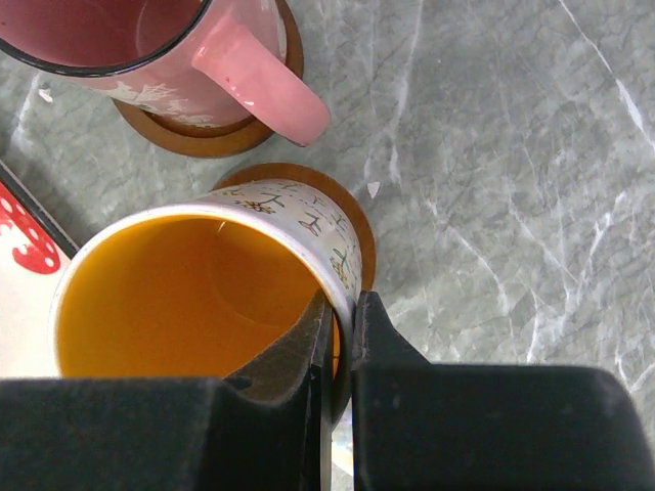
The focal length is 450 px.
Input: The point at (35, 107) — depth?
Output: Roughly 26.8 centimeters.
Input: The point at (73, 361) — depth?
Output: Roughly 13.7 centimeters.
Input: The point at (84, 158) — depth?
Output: Roughly 27.0 centimeters.
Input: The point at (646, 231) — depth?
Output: Roughly 25.1 centimeters.
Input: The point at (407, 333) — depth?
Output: Roughly 26.8 centimeters.
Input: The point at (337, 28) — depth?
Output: Roughly 25.1 centimeters.
